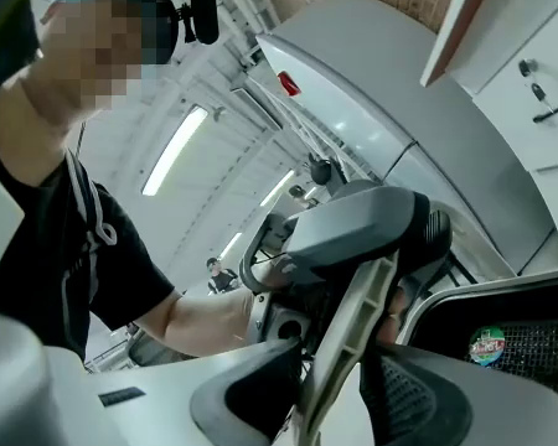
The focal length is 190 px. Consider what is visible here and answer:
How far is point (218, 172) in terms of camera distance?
3.445 meters

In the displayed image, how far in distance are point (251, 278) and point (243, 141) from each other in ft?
11.287

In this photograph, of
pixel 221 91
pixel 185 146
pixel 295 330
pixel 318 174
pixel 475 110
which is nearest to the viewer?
pixel 295 330

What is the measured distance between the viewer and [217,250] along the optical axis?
4.954 m

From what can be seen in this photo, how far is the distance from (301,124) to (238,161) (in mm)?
2422

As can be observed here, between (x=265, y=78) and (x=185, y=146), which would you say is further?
(x=185, y=146)

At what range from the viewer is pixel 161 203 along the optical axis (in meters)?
2.994

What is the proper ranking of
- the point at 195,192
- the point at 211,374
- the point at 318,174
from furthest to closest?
1. the point at 195,192
2. the point at 318,174
3. the point at 211,374

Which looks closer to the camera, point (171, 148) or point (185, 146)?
point (171, 148)

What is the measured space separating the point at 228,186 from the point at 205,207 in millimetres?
692

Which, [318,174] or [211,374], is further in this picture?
[318,174]

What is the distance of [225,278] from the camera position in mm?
2917

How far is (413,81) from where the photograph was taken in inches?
18.55

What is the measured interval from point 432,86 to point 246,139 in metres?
3.123

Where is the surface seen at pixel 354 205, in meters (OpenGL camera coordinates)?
(0.031, 0.008, -0.075)

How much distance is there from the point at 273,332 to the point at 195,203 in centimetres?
387.4

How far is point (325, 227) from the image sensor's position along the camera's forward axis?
0.087 m

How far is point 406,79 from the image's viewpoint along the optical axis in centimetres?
48.1

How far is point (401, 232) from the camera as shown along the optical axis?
0.190ft

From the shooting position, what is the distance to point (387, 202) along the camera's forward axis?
0.064 m

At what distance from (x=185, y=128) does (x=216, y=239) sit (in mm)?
3191

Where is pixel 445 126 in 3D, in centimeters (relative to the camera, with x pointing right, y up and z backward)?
(52.0, 34.8, -43.6)

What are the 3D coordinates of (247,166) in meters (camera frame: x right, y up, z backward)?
(-0.595, 1.029, -3.510)
